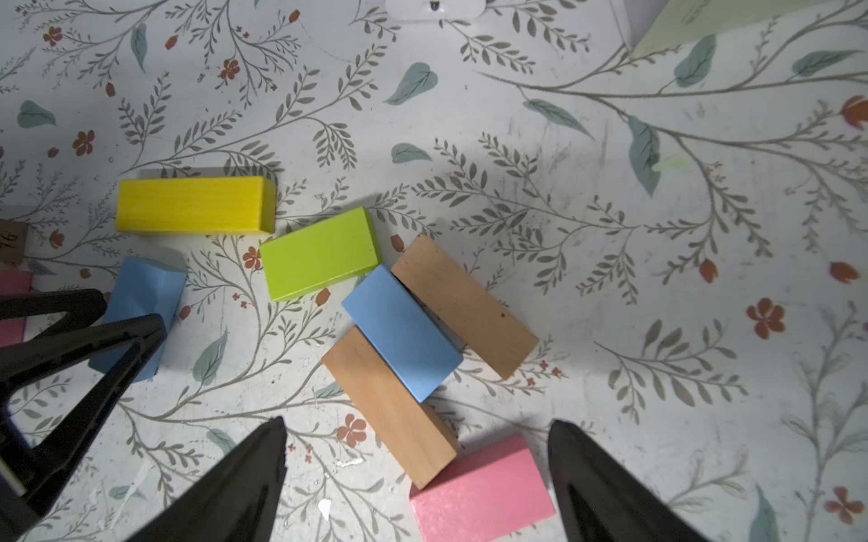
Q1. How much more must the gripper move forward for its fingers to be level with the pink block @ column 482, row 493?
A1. 0.019 m more.

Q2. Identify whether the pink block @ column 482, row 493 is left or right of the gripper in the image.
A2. It's right for the pink block @ column 482, row 493.

